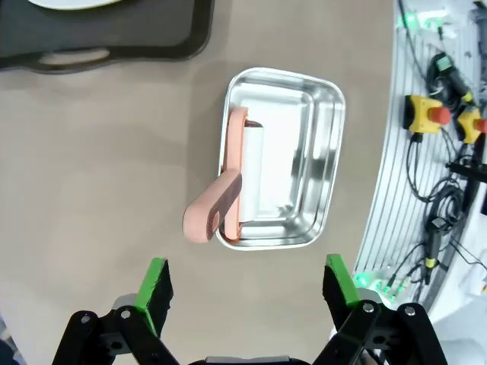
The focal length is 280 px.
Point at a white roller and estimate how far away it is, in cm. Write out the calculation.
Position in the image: (253, 144)
Endpoints: (249, 221), (254, 122)
Span in pixels = √((254 - 249)² + (221 - 122)²) = 99 px
Physical span ≈ 10.3 cm
Depth = focal length · physical span / span in pixels = 280 · 10.3 / 99 = 29.1 cm
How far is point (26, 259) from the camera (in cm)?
28.1
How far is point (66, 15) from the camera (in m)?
0.217
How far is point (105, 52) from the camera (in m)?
0.245
